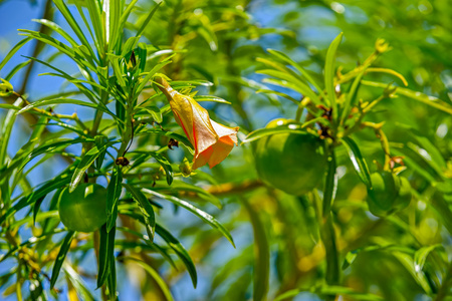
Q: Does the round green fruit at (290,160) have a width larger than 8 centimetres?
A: No.
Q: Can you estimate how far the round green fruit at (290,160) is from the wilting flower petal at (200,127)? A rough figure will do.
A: approx 11 centimetres
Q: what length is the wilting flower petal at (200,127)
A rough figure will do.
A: Maybe 5 centimetres.
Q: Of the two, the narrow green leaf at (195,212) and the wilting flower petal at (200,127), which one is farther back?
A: The narrow green leaf lies farther out.
